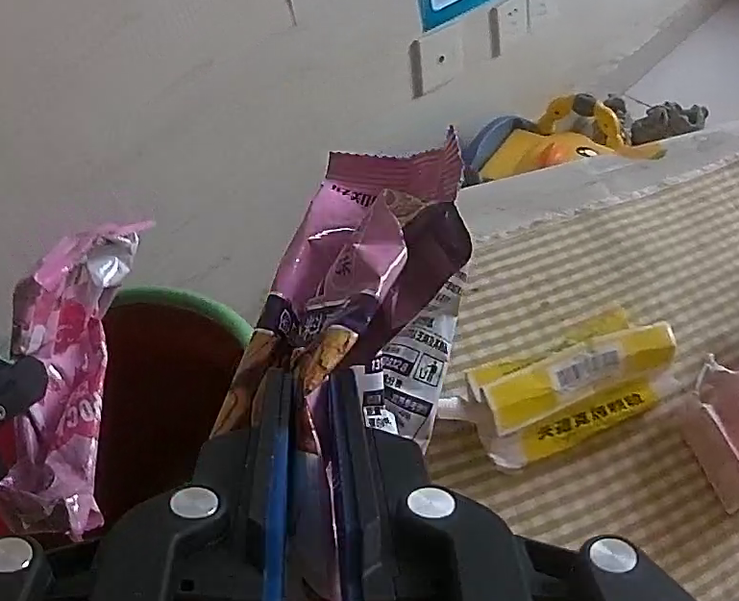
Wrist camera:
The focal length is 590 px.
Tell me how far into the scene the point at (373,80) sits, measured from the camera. About 72.8 centimeters.
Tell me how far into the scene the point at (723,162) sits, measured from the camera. About 42.9 centimeters.
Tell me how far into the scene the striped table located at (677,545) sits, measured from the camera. About 26.3 centimeters.
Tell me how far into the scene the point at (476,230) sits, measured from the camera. About 41.9 centimeters.
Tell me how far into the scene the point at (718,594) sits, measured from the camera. About 24.0 centimeters.
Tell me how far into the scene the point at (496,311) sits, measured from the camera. About 37.4 centimeters.
